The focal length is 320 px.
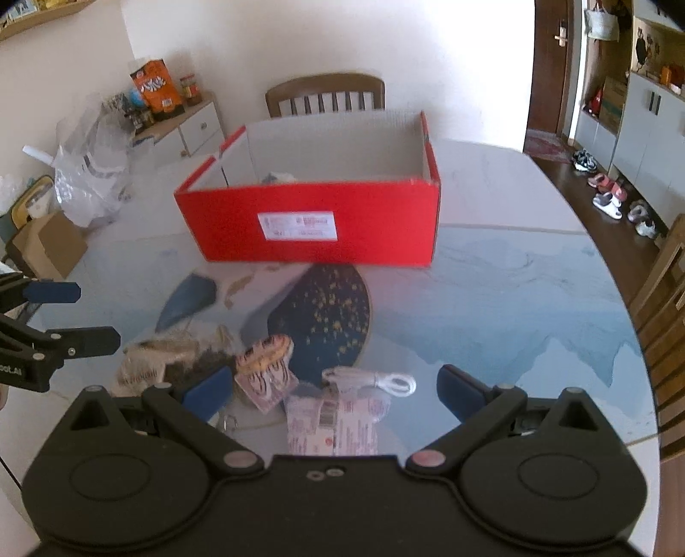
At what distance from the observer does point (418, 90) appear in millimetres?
1001

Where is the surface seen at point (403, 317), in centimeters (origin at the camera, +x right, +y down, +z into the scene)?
(6.4, 2.3, 30.0)

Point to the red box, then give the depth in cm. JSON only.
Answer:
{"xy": [308, 225], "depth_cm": 31.5}

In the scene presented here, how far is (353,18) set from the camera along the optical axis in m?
0.811

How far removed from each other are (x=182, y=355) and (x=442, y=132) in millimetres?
1248

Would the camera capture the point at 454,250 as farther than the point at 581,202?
No

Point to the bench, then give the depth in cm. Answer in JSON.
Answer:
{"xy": [514, 300], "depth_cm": 29.3}

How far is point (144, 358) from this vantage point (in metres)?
0.252

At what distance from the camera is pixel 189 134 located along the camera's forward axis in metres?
0.964

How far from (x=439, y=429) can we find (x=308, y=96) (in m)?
1.217

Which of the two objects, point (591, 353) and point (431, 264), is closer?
point (591, 353)

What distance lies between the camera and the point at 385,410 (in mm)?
240

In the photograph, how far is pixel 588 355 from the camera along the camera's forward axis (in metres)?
0.237

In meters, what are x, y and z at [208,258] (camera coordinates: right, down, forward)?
(-0.162, -0.044, 0.381)

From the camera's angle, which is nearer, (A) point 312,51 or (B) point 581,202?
(A) point 312,51

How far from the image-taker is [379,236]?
31.3 cm

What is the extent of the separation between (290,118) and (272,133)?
38 mm

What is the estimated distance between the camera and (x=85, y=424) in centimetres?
6.1

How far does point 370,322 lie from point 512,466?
0.828 feet
